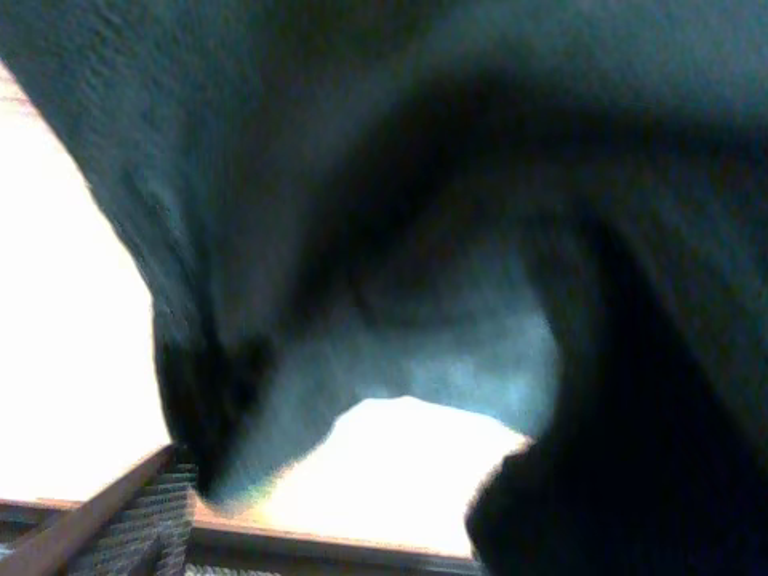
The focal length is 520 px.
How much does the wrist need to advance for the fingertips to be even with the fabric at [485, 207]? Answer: 8 mm
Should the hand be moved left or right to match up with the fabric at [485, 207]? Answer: right
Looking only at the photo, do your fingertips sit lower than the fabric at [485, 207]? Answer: yes
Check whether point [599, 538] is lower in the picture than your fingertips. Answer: yes
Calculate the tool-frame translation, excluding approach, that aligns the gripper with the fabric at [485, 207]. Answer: right by 22 mm, then up by 48 mm
